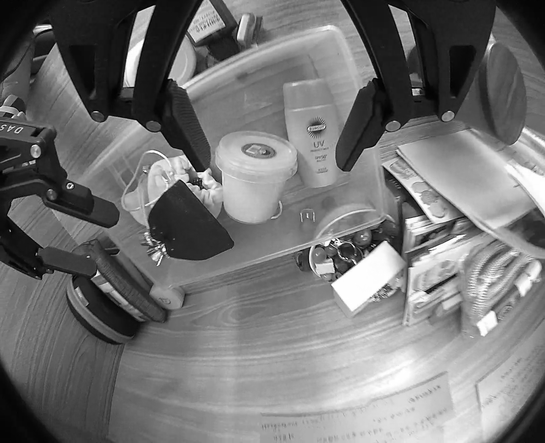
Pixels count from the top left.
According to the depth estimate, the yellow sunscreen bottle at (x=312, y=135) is 169 mm from the camera.
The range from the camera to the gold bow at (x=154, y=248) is 183 mm.
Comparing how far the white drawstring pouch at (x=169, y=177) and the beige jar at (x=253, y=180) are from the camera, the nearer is the beige jar.
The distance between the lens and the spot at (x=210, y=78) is 102 mm.
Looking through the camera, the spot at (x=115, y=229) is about 174 mm away.
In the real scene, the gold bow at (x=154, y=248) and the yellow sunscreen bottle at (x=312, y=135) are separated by 183 mm, point to point.
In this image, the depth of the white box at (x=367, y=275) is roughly 177 mm.
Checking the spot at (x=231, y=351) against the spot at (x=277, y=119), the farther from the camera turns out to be the spot at (x=231, y=351).
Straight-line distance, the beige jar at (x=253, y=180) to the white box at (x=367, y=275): 133 mm.
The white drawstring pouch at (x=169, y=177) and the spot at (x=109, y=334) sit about 309 mm from each other.
